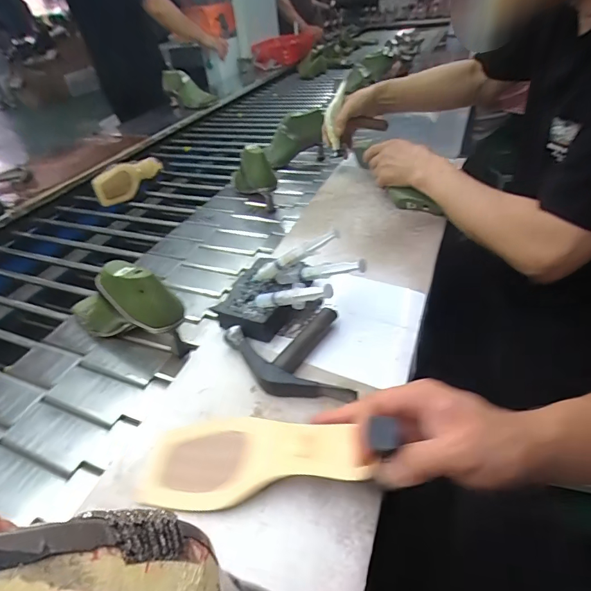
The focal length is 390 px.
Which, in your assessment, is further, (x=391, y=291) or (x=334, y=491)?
(x=391, y=291)

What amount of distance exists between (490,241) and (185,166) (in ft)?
3.112

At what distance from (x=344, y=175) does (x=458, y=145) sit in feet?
1.979

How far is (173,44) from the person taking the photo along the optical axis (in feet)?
7.005

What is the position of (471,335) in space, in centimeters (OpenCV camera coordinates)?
(34.4, 7.7, 75.5)

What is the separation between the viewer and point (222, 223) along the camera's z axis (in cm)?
85.1

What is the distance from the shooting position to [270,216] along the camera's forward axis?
85.3 centimetres

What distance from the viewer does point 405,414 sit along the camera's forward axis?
29.3 centimetres

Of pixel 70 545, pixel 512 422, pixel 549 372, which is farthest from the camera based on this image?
pixel 549 372

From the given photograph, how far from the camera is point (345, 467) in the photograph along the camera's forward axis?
0.309 metres

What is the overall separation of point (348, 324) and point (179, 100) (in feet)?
4.862

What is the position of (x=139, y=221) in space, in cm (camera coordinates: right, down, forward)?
(-36.2, -17.1, 89.9)

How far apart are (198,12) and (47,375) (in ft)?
7.764

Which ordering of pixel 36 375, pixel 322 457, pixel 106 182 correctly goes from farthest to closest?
1. pixel 106 182
2. pixel 36 375
3. pixel 322 457

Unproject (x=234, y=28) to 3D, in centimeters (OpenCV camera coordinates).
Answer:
(-33.8, -148.5, 215.1)

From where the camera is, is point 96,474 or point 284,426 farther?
point 96,474

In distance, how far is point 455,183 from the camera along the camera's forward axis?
55.3cm

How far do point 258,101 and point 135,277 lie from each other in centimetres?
150.8

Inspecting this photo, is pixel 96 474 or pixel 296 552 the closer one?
pixel 296 552

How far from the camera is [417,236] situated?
0.629 m

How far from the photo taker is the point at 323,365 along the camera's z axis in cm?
44.1

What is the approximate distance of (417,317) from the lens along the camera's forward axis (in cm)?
48.6

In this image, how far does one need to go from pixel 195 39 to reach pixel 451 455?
233.7cm
